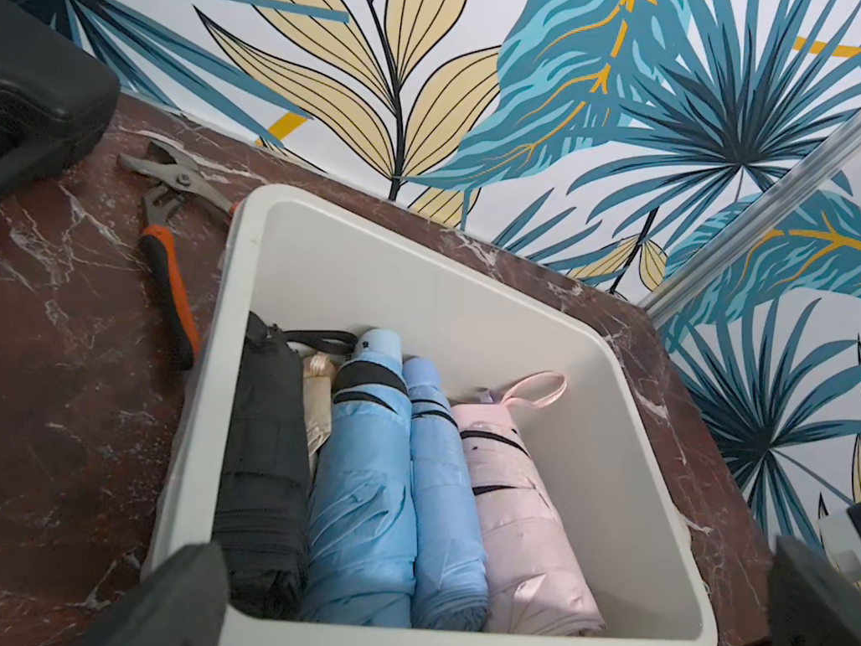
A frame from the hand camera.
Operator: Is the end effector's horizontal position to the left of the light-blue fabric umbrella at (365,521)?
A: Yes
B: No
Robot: B
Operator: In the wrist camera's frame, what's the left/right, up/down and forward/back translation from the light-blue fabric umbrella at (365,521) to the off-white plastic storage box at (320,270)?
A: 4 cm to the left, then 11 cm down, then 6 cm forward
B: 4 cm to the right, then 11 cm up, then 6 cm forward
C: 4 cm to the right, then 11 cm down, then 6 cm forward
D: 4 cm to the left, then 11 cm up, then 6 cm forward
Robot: D
